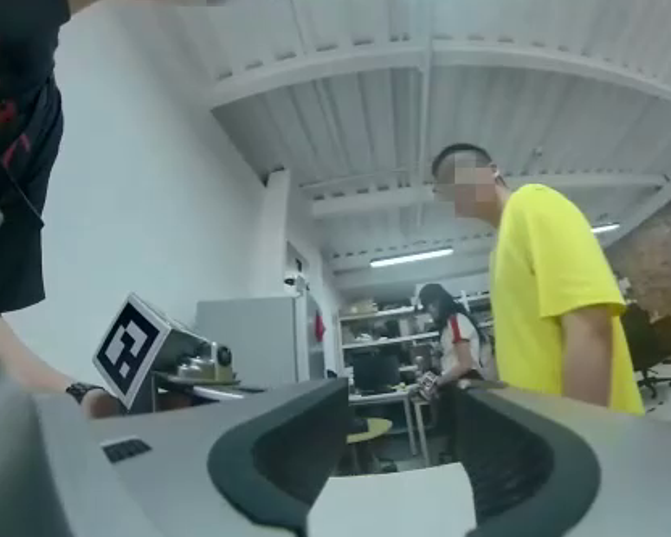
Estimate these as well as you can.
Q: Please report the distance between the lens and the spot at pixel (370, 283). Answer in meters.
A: Depth: 4.313 m.
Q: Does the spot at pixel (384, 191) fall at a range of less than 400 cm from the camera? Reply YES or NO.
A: YES
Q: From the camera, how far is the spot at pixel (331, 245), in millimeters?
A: It's 3849 mm away.
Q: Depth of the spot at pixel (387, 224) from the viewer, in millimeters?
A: Approximately 3306 mm.
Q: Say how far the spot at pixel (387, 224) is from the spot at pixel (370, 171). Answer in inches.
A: Just about 43.1 in.
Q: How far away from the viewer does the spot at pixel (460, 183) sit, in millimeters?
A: The depth is 605 mm.
